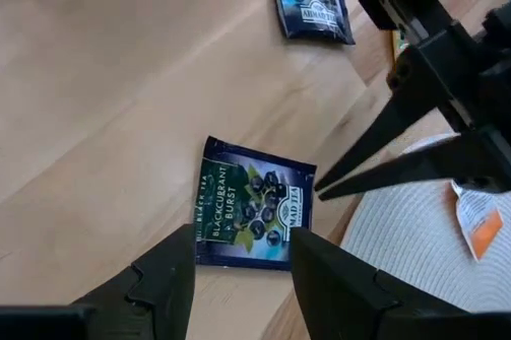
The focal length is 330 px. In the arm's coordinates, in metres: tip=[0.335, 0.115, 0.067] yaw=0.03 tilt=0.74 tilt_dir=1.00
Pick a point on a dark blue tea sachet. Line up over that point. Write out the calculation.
Dark blue tea sachet: pixel (253, 204)
Spot straight below the gripper: (185, 250)
Error right in the picture: about 0.037 m
Error up in the picture: about 0.025 m
Picture right, in the arm's axes = (cos(yaw), sin(yaw)) = (cos(0.03), sin(0.03)) = (1.000, 0.030)
Picture up, in the arm's axes = (-sin(yaw), cos(yaw)) = (-0.030, 1.000)
Move = error right * picture right + error up * picture up = 0.037 * (1.000, 0.030) + 0.025 * (-0.030, 1.000) = (0.036, 0.026) m
Target = tip + move = (0.335, 0.115) + (0.036, 0.026) = (0.371, 0.141) m
Distance to move = sqrt(0.036^2 + 0.026^2) = 0.044 m
Already lined up (within 0.02 m)? 0.044 >= 0.02, so no
